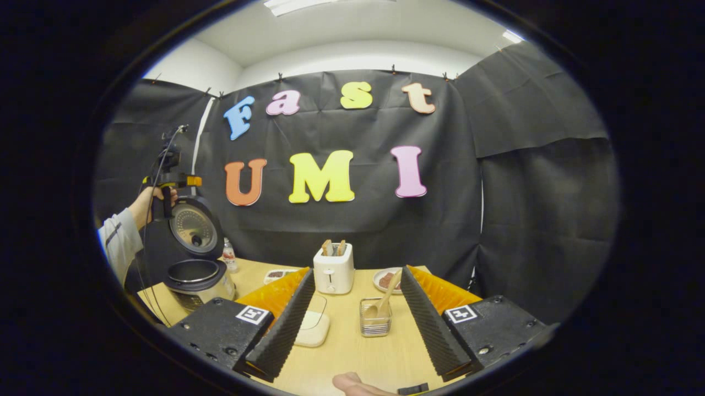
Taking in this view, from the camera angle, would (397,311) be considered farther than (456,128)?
No

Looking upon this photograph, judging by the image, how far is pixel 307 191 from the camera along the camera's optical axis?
93.7 centimetres

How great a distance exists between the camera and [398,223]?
0.89 metres

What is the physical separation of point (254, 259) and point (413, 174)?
42.32 inches

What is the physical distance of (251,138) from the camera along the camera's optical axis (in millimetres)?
919

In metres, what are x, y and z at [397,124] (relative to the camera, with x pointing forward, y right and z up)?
(0.935, 0.262, 0.521)

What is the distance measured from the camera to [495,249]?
0.70 meters

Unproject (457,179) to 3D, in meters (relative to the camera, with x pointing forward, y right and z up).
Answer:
(0.872, 0.588, 0.146)

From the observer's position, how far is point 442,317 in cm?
6.6

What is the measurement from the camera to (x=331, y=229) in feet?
2.97

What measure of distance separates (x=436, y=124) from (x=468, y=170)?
0.37 m

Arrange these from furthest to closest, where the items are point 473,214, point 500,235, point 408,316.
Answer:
point 473,214 > point 500,235 > point 408,316

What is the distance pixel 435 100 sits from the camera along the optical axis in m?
0.93

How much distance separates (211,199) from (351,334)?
1144 millimetres

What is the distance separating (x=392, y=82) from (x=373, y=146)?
2.068ft

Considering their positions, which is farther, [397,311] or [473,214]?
[473,214]

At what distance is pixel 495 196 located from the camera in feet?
2.43

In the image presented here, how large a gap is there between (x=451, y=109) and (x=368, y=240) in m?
1.11

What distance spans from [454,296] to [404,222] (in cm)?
82.6

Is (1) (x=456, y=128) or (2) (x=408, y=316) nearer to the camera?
(2) (x=408, y=316)

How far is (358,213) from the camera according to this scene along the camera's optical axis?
907mm

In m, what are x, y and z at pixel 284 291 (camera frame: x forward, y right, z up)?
(0.102, -0.049, -0.072)

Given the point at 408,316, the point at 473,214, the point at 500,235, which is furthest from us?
the point at 473,214
